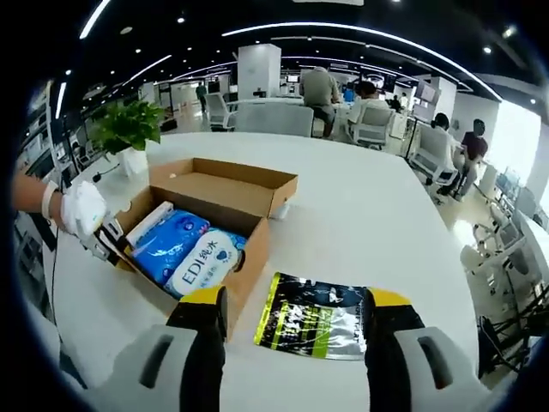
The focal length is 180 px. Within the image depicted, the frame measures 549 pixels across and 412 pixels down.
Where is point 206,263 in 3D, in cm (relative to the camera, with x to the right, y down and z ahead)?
(-10.3, 7.1, 21.5)

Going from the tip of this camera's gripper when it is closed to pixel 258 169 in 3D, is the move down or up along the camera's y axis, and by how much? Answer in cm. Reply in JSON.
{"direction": "up", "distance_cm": 14.3}

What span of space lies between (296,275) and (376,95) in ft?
7.79

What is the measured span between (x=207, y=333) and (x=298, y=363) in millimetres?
182

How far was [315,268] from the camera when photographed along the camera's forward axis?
0.29 metres

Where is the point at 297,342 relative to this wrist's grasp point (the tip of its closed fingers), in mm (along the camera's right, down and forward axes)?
(5, 119, 64)

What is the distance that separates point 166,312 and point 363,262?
0.34m

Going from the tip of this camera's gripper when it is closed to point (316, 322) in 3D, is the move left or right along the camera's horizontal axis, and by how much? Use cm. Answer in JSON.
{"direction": "right", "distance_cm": 3.3}

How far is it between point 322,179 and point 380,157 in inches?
15.57

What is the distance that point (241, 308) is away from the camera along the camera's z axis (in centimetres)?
22.1

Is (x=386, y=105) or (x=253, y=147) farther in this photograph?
(x=386, y=105)

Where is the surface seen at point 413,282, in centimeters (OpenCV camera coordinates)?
(23.5, 13.5, 25.2)

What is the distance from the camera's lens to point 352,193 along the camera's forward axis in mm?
463

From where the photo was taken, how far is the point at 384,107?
1688 millimetres

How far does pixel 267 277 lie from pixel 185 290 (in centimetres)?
13.0

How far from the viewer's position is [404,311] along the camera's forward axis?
0.222 feet

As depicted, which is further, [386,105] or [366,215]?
[386,105]

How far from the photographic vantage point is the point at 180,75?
145.73 inches

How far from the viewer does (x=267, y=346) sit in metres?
0.18

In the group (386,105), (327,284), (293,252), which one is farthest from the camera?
(386,105)

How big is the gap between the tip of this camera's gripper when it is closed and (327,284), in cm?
16.0

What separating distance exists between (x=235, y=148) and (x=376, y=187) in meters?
0.54

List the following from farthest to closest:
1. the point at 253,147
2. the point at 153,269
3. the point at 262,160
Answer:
the point at 253,147 > the point at 262,160 > the point at 153,269

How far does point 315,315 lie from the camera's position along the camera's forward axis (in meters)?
0.22

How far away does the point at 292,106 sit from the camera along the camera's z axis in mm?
837

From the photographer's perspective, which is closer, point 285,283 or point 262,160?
point 285,283

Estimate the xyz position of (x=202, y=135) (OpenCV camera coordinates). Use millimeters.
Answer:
(-450, -406, 867)
